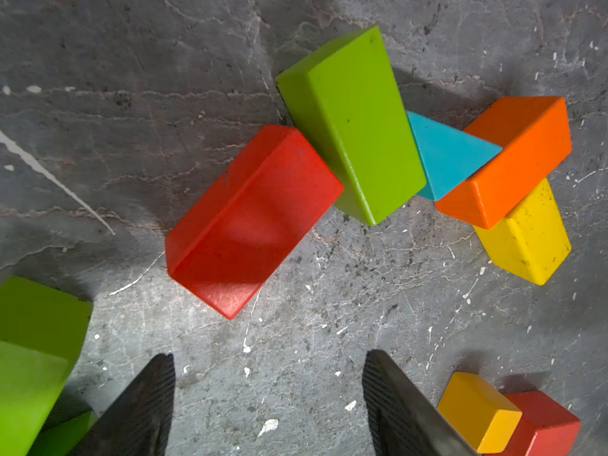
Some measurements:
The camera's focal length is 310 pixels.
**Question:** Work out how much the end effector should move sideways and vertically to point at the red block at 259,209. Give it in cm. Round it. Use a full sentence.
**Answer:** For a straight-on approach to the red block at 259,209, shift the end effector 0 cm left and 4 cm up.

**Question:** So how far away from us is the orange block at 524,124 in this picture (cm)? Round it. Use a full sentence.
**Answer:** From where the picture was taken, the orange block at 524,124 is about 14 cm away.

**Question:** Relative to where the hand is now, is the green block at 19,345 left or right? Use a full sentence.
**Answer:** The side of the gripper that the green block at 19,345 is on is the left.

**Question:** What's the approach distance from the fingertips to the teal triangle at 453,151 (cm)? Round it. Use a full sentence.
**Answer:** The teal triangle at 453,151 lies ahead of the gripper tips, along the gripper axis, by 6 cm.

